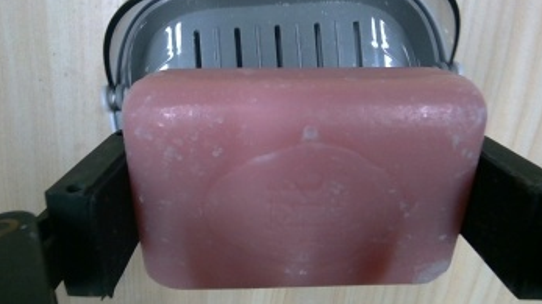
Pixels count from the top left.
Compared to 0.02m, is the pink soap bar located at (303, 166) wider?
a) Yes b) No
a)

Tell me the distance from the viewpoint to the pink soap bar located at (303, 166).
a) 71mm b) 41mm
a)

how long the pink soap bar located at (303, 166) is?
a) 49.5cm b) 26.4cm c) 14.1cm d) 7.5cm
d)

